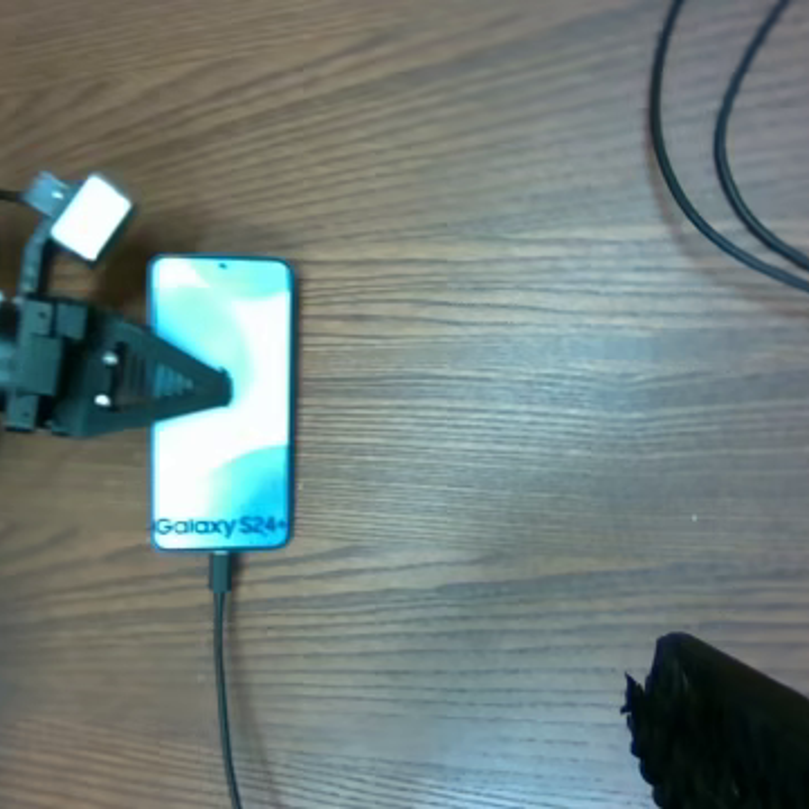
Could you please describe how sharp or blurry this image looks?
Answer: Somewhat blurry and soft
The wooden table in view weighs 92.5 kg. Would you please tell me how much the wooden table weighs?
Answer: The wooden table weighs 92.5 kg.
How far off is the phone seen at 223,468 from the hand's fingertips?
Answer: 12.1 inches
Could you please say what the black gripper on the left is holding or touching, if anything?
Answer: Holding nothing visible; positioned over a phone
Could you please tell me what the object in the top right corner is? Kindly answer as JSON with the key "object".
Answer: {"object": "black cable"}
